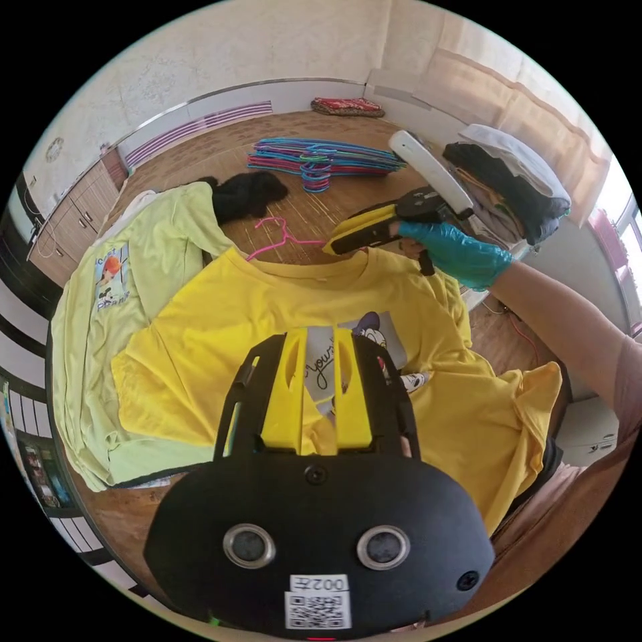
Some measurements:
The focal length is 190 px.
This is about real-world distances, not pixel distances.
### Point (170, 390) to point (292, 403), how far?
approx. 21.0 cm

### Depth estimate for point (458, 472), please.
approx. 19.6 cm

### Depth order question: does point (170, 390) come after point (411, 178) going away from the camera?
no

